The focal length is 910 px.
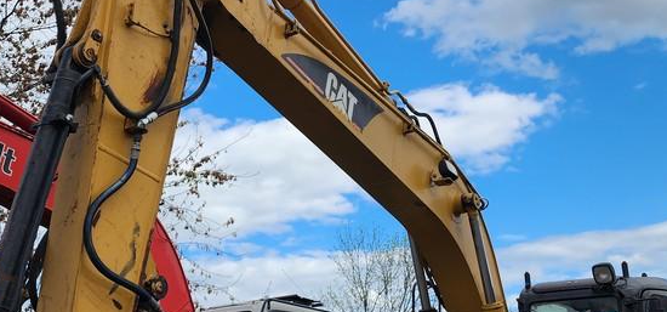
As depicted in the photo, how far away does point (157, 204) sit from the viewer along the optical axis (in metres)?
4.32

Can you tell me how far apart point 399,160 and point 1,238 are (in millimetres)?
3350

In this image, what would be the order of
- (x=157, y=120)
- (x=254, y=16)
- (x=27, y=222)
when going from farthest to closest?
1. (x=254, y=16)
2. (x=157, y=120)
3. (x=27, y=222)

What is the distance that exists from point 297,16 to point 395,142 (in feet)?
3.80

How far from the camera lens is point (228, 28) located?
520 cm

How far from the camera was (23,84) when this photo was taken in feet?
44.7

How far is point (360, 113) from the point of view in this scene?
617cm

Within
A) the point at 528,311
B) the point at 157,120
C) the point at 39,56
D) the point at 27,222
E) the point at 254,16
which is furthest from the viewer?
the point at 39,56

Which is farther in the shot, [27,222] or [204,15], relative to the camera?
[204,15]

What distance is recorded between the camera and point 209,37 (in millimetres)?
4940

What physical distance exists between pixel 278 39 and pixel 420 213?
1983 millimetres

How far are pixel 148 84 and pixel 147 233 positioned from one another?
725 millimetres

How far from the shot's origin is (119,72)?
4.27 metres

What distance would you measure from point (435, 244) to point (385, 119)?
47.7 inches

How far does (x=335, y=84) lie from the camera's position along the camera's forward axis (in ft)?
19.5

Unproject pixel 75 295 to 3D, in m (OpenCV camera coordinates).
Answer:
(-1.08, 0.58, 3.84)

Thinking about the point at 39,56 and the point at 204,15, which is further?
the point at 39,56

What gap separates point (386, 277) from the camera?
3267cm

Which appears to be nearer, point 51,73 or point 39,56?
point 51,73

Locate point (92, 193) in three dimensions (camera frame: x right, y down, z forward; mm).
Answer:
(-1067, 165, 4040)

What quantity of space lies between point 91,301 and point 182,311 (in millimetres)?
3441

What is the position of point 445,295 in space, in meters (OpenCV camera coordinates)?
(0.90, 1.11, 7.35)

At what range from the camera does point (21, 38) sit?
540 inches
